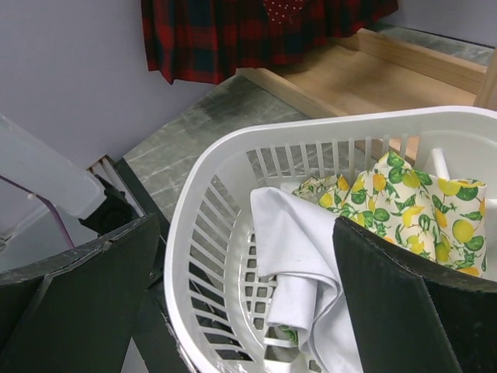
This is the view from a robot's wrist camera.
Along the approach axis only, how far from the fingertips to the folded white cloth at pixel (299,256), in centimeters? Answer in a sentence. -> The forward distance from the fingertips along the approach axis to the folded white cloth at pixel (299,256) is 8.7cm.
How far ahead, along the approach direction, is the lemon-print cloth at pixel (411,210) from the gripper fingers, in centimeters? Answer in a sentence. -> Measured along the approach axis, the fingertips are short of the lemon-print cloth at pixel (411,210) by 12.1cm.
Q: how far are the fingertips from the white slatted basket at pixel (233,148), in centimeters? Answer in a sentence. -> Measured at the fingertips, my distance to the white slatted basket at pixel (233,148) is 30.3cm.
